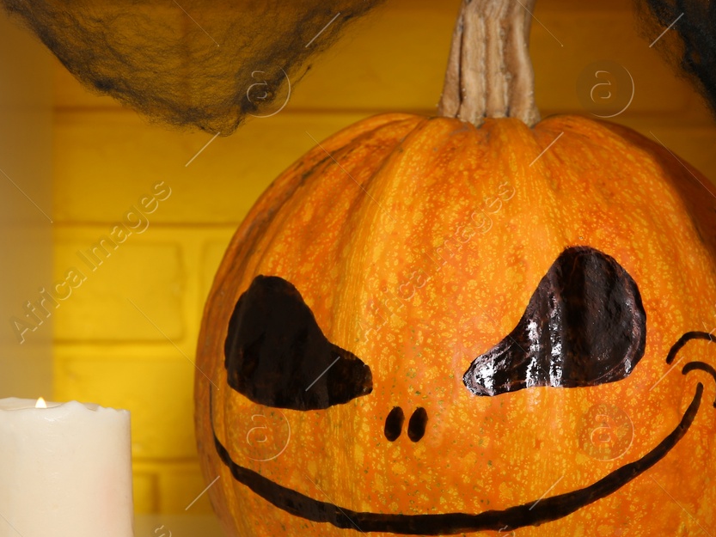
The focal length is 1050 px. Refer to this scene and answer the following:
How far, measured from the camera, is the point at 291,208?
0.71m

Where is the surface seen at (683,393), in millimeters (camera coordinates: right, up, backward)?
(193, -74, -613)

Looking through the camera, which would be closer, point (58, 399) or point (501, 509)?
point (501, 509)

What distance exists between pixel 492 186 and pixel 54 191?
54 cm

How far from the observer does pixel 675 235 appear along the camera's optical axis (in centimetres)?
65

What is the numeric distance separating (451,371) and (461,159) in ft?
0.48

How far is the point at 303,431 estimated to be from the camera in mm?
633

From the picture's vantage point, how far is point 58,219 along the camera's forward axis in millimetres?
1030

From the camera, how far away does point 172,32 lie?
2.33 ft

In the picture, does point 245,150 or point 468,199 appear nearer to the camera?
point 468,199

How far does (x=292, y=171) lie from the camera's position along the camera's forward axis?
29.9 inches

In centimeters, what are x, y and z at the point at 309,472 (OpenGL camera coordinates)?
(-3, -12, -63)

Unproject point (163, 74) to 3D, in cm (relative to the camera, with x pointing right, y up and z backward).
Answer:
(-12, 12, -67)

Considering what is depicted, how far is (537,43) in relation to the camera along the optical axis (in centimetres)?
100

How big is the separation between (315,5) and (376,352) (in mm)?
224

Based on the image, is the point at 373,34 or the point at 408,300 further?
the point at 373,34

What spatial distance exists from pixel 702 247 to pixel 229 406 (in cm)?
32

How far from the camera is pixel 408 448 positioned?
1.97ft

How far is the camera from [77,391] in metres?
1.03

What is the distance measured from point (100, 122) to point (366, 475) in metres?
0.55

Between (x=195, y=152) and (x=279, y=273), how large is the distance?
1.28 ft
